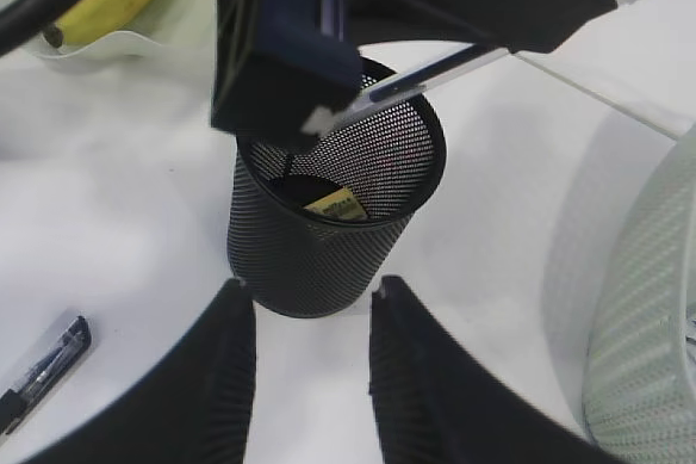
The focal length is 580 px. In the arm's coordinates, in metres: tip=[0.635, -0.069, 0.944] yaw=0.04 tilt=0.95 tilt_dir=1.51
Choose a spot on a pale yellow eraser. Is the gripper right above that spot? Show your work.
Pale yellow eraser: pixel (336, 204)
Going straight down, the gripper lands at: (257, 408)
Error right in the image ≈ 0.039 m
Error up in the image ≈ 0.098 m
Image right, in the arm's axes = (cos(yaw), sin(yaw)) = (cos(0.04), sin(0.04)) = (0.999, 0.040)
Image up, in the arm's axes = (-sin(yaw), cos(yaw)) = (-0.040, 0.999)
Move = error right × image right + error up × image up = 0.039 × (0.999, 0.040) + 0.098 × (-0.040, 0.999) = (0.035, 0.099) m
Target = tip + move = (0.635, -0.069) + (0.035, 0.099) = (0.670, 0.030) m
Length of the move = √(0.035² + 0.099²) = 0.105 m
Lined up (within 0.02 m)? 0.105 ≥ 0.02, so no
